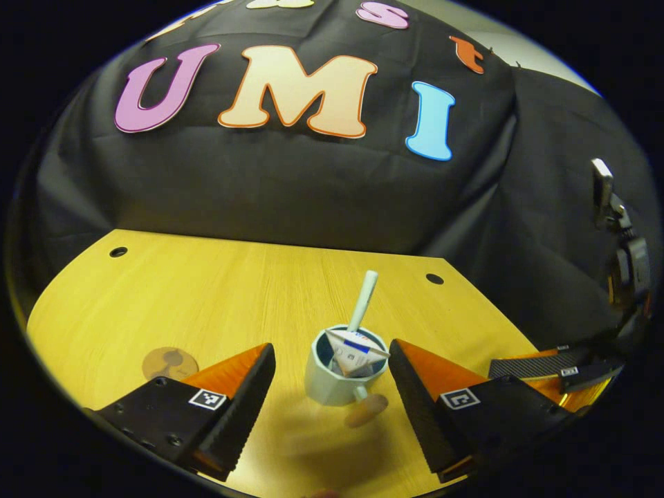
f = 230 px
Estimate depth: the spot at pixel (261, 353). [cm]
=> 12.1 centimetres
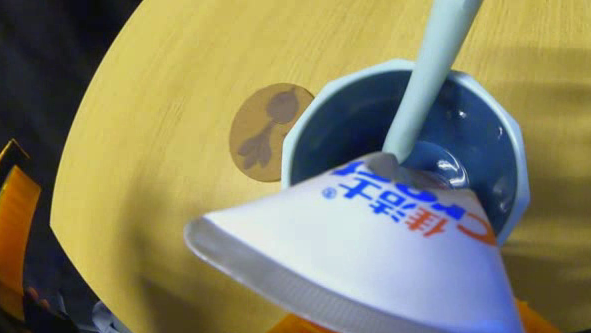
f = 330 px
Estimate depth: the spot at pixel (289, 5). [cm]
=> 28.8 centimetres
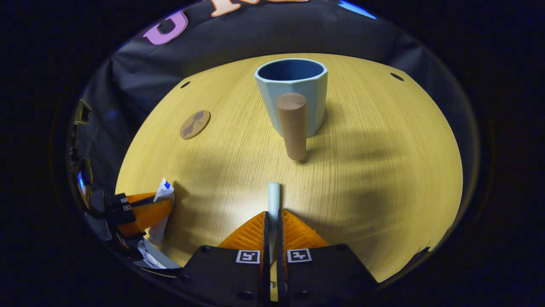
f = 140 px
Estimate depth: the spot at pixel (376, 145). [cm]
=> 15.8 centimetres
